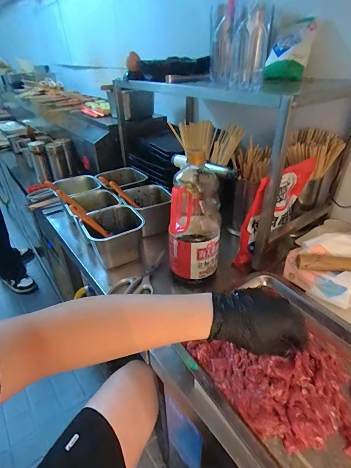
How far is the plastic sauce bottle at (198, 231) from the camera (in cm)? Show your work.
Edges: (201, 165), (192, 282)
Real size ~ 23.8 cm
Size in the image = sqrt((201 - 192)**2 + (282 - 165)**2) = 117 px
Focal length ~ 270 px
Distance = focal length * real size / size in the image = 270 * 23.8 / 117 = 54.9 cm
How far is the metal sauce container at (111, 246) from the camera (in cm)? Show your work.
Edges: (78, 222), (144, 222)
Real size ~ 16.1 cm
Size in the image = 144 - 78 = 66 px
Distance = focal length * real size / size in the image = 270 * 16.1 / 66 = 65.9 cm
